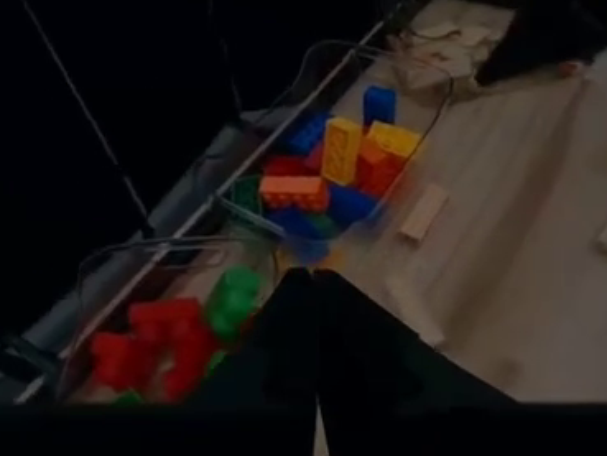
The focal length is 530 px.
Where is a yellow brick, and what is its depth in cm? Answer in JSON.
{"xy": [341, 129], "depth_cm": 53.7}
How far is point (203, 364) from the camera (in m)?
0.45
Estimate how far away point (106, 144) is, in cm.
154.6
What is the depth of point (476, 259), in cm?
52.5
